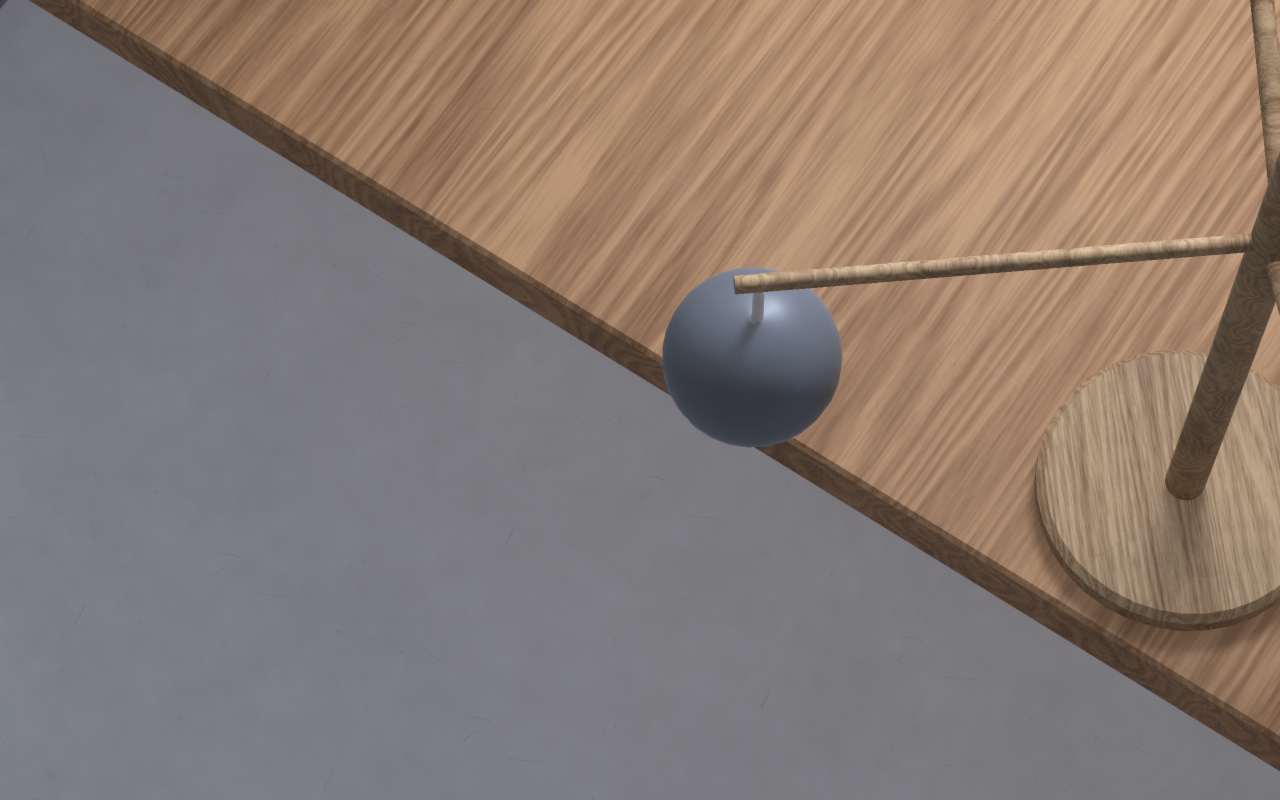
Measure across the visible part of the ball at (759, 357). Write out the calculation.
True size: about 6.0 cm
Edge pixels: (662, 357), (841, 357)
Size in the image = 841 - 662 = 179 px
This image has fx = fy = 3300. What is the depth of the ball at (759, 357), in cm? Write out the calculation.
Depth = focal length * true size / size in the image = 3300 * 6.0 / 179 = 110.6 cm
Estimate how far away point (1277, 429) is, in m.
1.277
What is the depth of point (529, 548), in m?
2.110
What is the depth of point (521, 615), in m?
2.092
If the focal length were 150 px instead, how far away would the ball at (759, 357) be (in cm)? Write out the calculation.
Depth = focal length * true size / size in the image = 150 * 6.0 / 179 = 5.0 cm
